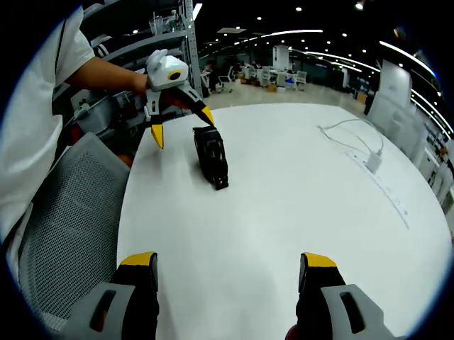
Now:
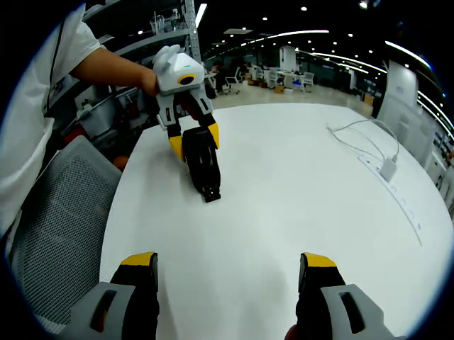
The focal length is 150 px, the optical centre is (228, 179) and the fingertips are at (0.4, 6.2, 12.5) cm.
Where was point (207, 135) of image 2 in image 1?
[215, 134]
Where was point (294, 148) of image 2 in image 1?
[288, 145]
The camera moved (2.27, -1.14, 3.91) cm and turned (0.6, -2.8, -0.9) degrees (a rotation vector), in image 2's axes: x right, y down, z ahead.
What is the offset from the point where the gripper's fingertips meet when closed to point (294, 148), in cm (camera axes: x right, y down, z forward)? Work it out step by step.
In image 1: (288, 145)
Lens distortion: small
Corrected for the turn = (288, 145) rotated by (-0.6, 2.8, 0.9) degrees = (297, 147)
Parallax in x = 297 - 294 = 3 px, too small to triangulate
Estimated depth ≈ 30.9 cm
Right of the camera ≈ 14.8 cm
Down from the camera ≈ -7.1 cm
From the fingertips = (right, down, depth) - fingertips = (14.8, -7.1, 30.9) - (0.4, 6.2, 12.5) = (14.4, -13.3, 18.4) cm
Is that point where the fingertips would close? no
